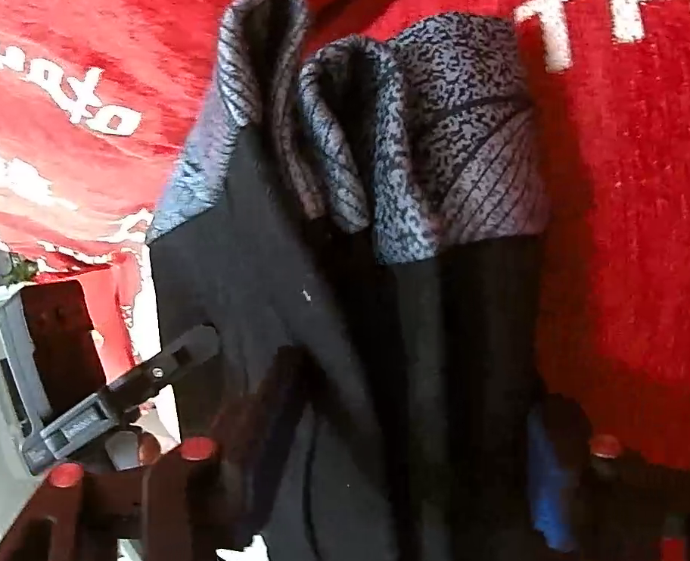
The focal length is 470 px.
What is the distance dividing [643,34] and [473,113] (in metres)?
0.049

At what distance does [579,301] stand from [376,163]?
0.216 ft

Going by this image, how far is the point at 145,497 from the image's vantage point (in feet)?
0.229

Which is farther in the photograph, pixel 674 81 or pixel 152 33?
pixel 152 33

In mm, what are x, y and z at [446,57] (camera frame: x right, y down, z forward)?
(21, -48, 91)

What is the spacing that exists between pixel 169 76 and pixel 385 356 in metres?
0.186

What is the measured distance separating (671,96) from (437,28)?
0.187ft

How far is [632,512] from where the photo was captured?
0.060 metres

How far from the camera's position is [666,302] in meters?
0.089

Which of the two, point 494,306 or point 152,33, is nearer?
point 494,306

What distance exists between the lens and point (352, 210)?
8.9 cm

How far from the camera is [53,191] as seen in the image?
53.3 centimetres

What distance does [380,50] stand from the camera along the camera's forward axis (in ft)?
0.282

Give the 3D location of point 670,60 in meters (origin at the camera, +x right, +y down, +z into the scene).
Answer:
(0.073, -0.049, 0.077)

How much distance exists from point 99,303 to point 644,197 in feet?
5.024

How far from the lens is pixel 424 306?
0.090 meters

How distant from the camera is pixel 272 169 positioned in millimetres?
90

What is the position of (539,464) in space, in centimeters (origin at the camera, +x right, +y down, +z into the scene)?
(3.8, 3.8, 8.3)

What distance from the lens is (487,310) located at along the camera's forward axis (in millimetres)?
91

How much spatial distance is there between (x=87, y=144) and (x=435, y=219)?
41.4cm
